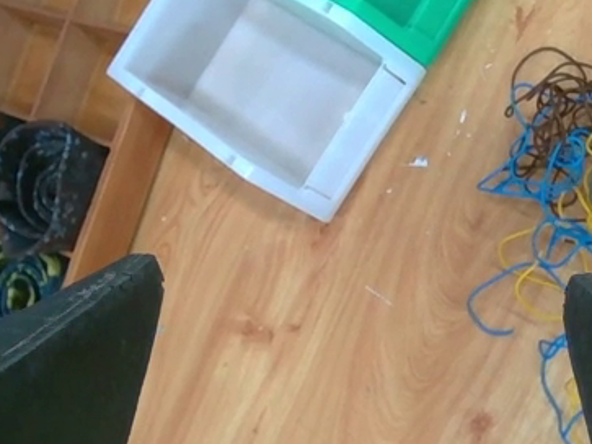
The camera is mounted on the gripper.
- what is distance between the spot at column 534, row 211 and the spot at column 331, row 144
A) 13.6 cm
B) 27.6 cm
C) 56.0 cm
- A
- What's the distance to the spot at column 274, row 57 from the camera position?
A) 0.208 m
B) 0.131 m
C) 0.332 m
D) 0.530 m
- D
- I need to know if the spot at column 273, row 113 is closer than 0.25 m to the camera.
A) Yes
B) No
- B
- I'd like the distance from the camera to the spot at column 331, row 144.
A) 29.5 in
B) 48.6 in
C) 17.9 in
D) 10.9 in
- C
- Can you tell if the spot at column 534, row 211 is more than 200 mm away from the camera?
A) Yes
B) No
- A
